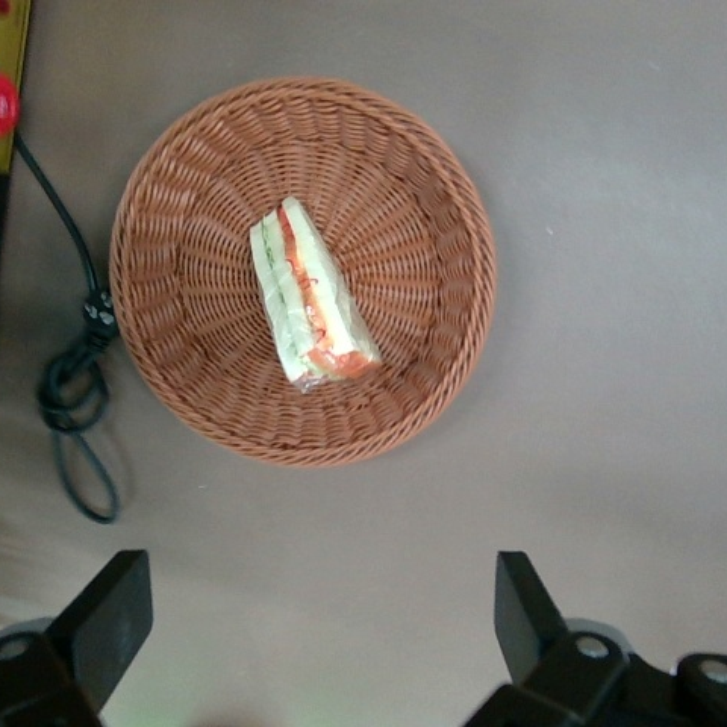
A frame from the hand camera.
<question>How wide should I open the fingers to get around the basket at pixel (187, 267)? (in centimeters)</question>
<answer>28.9 cm.</answer>
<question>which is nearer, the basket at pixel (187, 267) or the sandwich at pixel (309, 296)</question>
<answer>The sandwich.</answer>
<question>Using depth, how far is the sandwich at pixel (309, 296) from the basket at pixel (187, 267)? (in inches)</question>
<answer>5.6 in.</answer>
